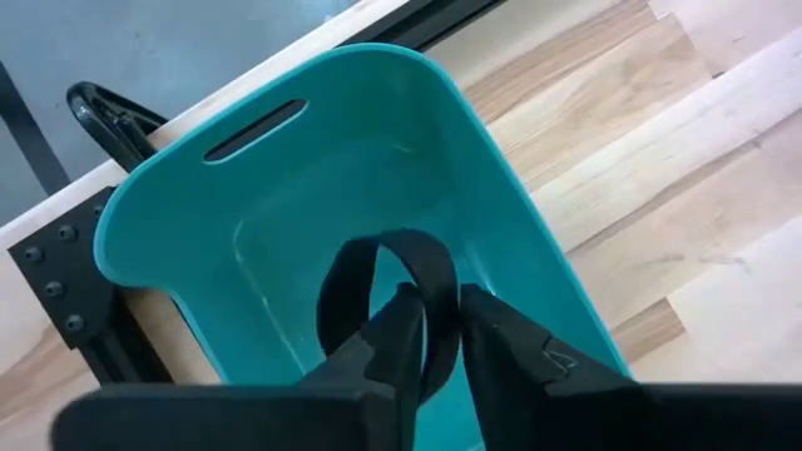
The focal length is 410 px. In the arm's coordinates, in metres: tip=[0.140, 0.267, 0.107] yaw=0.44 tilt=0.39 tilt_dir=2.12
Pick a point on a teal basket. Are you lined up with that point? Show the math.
Teal basket: pixel (313, 163)
Spot straight below the gripper: (442, 300)
Error right in the picture ~ -0.063 m
Error up in the picture ~ 0.058 m
Picture right, in the arm's axes = (cos(yaw), sin(yaw)) = (cos(0.44), sin(0.44)) = (0.905, 0.426)
Picture up, in the arm's axes = (-sin(yaw), cos(yaw)) = (-0.426, 0.905)
Move = error right * picture right + error up * picture up = -0.063 * (0.905, 0.426) + 0.058 * (-0.426, 0.905) = (-0.082, 0.026) m
Target = tip + move = (0.140, 0.267) + (-0.082, 0.026) = (0.058, 0.293) m
Length of the move = sqrt((-0.082)**2 + 0.026**2) = 0.086 m
Lined up (within 0.02 m)? 0.086 >= 0.02, so no
